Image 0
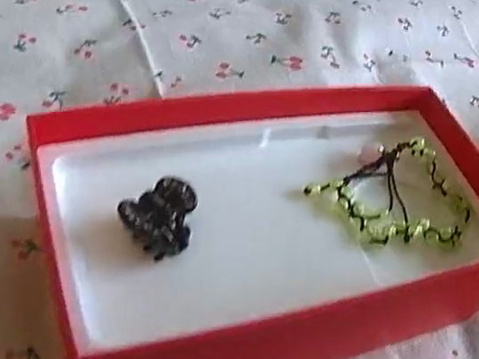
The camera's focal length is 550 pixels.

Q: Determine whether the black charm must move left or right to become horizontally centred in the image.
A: right
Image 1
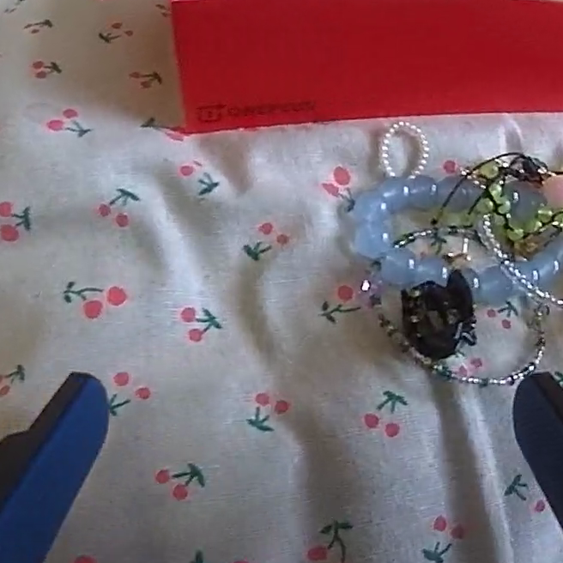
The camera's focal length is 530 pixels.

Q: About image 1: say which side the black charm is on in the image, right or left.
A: right
